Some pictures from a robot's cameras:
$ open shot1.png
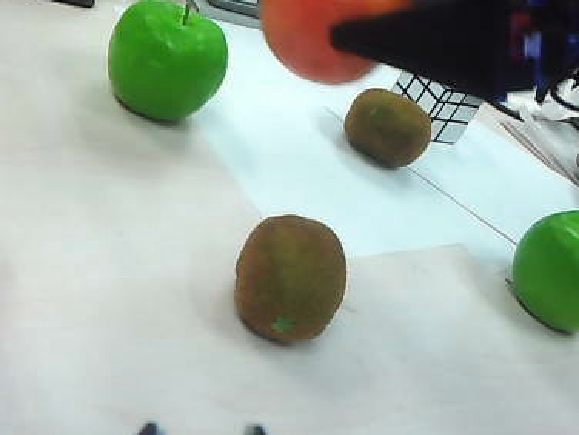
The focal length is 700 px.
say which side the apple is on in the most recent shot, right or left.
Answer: left
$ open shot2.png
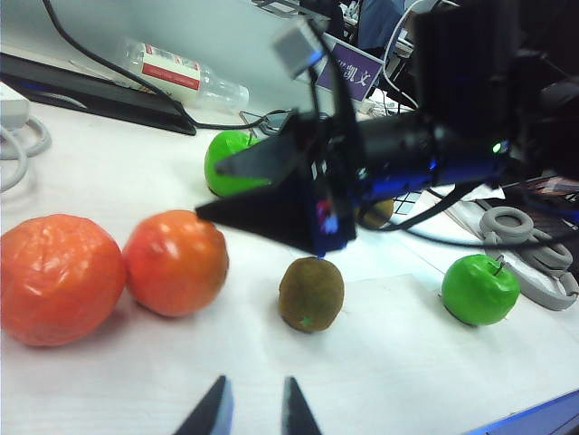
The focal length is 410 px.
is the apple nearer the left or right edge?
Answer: right
